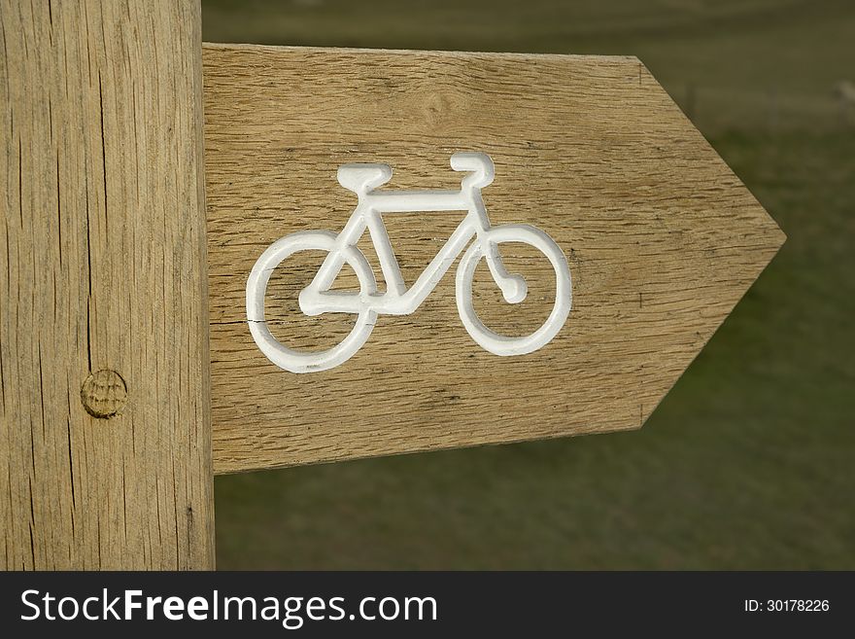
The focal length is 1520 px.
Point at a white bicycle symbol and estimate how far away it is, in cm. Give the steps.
Location: (393, 275)
Opposite edges: (247, 290), (553, 243)
Apparent span = √((553 − 247)² + (290 − 243)²) = 310 px
Actual span ≈ 13.1 cm
Distance = focal length × actual span / apparent span = 1520 × 13.1 / 310 = 64.2 cm
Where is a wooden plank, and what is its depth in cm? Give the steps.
Location: (545, 177)
Opposite edges: (211, 255), (782, 235)
Apparent span = √((782 − 211)² + (255 − 235)²) = 571 px
Actual span ≈ 24.8 cm
Distance = focal length × actual span / apparent span = 1520 × 24.8 / 571 = 66.0 cm
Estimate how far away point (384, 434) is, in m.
0.647
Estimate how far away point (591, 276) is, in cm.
68.3
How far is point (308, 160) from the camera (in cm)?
62.4
